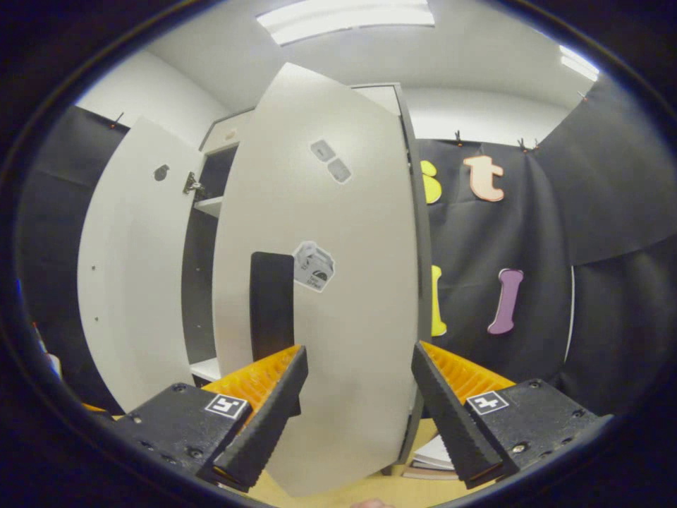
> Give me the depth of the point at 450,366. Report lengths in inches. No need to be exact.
Estimated at 4 inches.
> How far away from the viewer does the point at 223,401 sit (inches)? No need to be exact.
Roughly 3 inches.
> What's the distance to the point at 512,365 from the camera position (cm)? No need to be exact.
I'd say 60 centimetres.
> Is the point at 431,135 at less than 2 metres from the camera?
yes
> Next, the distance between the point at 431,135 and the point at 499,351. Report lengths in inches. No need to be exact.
Around 45 inches, point to point.
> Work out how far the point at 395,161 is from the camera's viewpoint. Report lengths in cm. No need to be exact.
I'd estimate 31 centimetres.
